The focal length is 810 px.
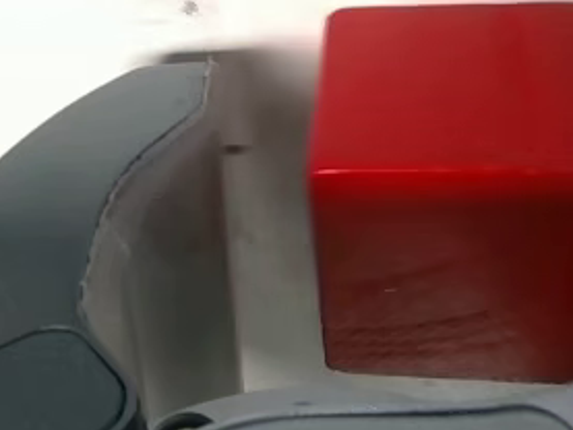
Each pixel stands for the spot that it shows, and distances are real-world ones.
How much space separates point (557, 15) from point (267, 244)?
72 millimetres

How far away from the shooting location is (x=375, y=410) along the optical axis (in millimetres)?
64

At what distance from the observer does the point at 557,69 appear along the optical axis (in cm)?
10.7

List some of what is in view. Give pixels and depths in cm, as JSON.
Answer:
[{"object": "red cube", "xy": [478, 187], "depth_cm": 9.5}]

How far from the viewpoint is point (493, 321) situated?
0.362 ft

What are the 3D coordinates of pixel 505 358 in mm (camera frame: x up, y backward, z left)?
(-19, -115, -30)

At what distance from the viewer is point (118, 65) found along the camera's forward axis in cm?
13.9

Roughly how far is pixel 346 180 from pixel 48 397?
1.73 inches

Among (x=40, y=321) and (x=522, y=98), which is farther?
(x=522, y=98)

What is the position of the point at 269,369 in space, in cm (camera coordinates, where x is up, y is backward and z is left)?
(-3.5, -18.9, 0.4)

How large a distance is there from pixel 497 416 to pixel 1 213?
55 mm

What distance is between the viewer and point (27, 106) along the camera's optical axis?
0.148m

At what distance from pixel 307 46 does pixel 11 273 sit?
7.0cm

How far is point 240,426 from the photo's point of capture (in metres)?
0.063

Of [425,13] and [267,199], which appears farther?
[267,199]

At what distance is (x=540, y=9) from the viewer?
0.121 meters

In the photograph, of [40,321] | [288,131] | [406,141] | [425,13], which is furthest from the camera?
[288,131]

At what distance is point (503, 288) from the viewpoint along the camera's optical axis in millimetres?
105
